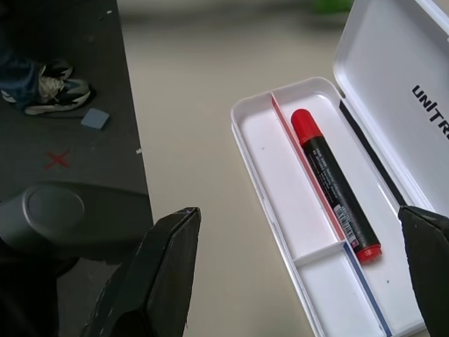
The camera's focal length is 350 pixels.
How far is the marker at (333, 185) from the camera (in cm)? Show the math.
Physical size: about 1.7 cm
Opposite edges: (323, 191), (346, 179)
Apparent size = sqrt((346 - 323)^2 + (191 - 179)^2) = 26 px
Depth = focal length * physical size / apparent size = 350 * 1.7 / 26 = 22.9 cm
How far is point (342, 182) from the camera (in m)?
0.228
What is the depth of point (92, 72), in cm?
139.2
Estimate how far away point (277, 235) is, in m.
0.225
